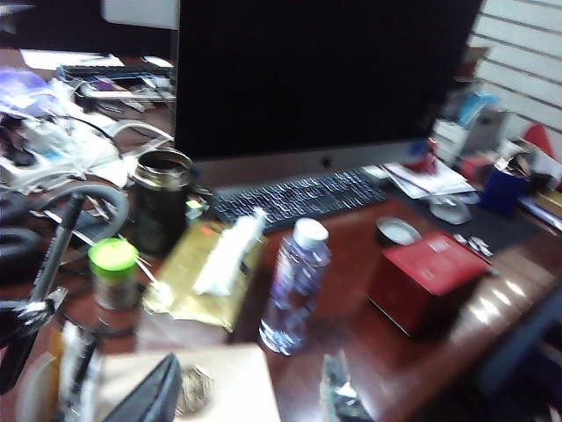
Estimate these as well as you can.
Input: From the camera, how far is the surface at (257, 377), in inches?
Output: 15 inches
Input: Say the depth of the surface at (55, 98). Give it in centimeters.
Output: 90 centimeters
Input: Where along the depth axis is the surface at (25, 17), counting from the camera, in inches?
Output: 34 inches
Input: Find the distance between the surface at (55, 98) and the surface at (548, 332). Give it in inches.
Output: 58 inches
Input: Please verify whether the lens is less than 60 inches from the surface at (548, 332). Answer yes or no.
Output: yes
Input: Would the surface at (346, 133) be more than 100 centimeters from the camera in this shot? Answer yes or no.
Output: no
